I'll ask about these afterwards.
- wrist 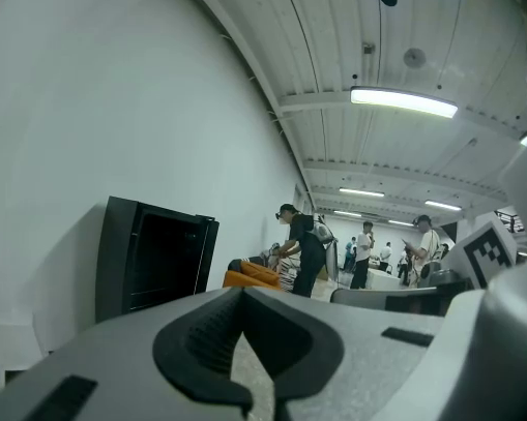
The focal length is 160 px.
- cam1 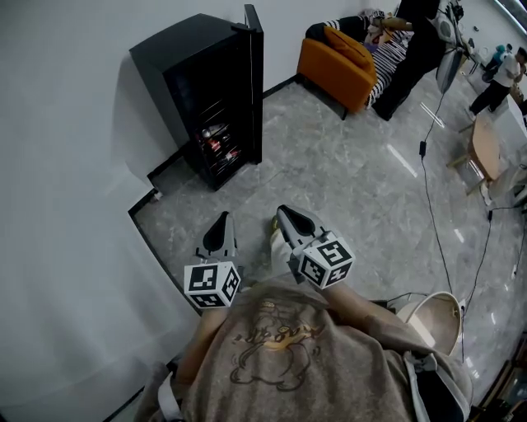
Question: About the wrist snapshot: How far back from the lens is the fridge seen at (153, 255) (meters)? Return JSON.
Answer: {"answer_m": 0.74}

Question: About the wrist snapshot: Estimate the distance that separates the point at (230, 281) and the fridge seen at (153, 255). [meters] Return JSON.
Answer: {"answer_m": 1.00}

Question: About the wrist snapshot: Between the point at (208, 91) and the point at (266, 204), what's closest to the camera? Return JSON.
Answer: {"answer": "point at (208, 91)"}

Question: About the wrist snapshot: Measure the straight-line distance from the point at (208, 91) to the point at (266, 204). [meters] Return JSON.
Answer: {"answer_m": 1.67}

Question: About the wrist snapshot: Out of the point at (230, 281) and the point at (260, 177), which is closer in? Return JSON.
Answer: {"answer": "point at (230, 281)"}

